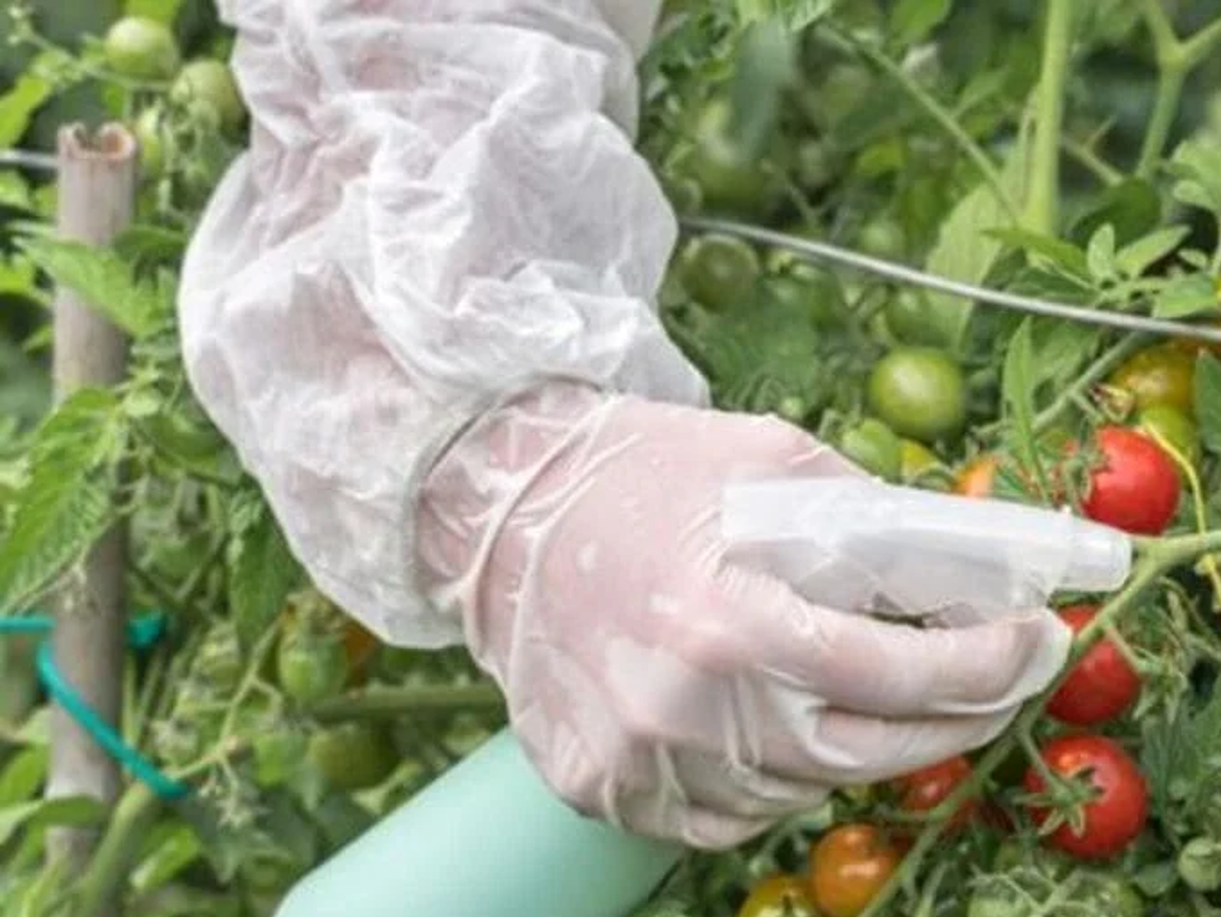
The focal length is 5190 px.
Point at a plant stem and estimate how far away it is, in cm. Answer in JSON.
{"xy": [99, 885], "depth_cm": 145.4}
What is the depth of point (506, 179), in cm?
129.3
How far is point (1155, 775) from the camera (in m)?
1.248
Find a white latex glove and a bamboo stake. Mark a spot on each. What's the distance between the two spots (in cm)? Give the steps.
White latex glove: at (737, 606), depth ≈ 120.1 cm
Bamboo stake: at (105, 564), depth ≈ 144.5 cm
Difference in the image plane ≈ 19.3 cm
Depth difference = 144.5 - 120.1 = 24.4 cm
Straight-line distance = √(difference in the image plane² + depth difference²) = √(19.3² + 24.4²) = 31.1 cm
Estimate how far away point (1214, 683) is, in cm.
126.2
